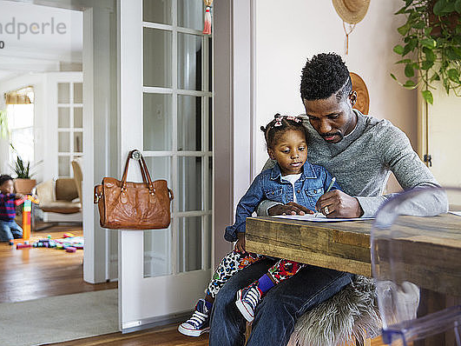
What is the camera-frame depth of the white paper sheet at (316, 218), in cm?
160.9
